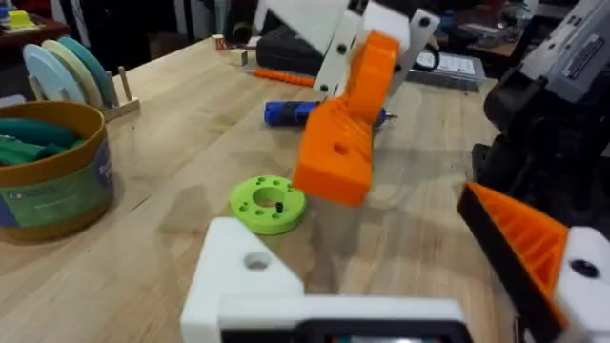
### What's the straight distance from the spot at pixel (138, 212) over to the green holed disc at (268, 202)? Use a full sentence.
The spot at pixel (138, 212) and the green holed disc at (268, 202) are 14.9 cm apart.

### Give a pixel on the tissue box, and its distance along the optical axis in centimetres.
I'd need a view that shows the tissue box, and this one doesn't.

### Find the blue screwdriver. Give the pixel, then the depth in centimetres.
(291, 112), 57.1 cm

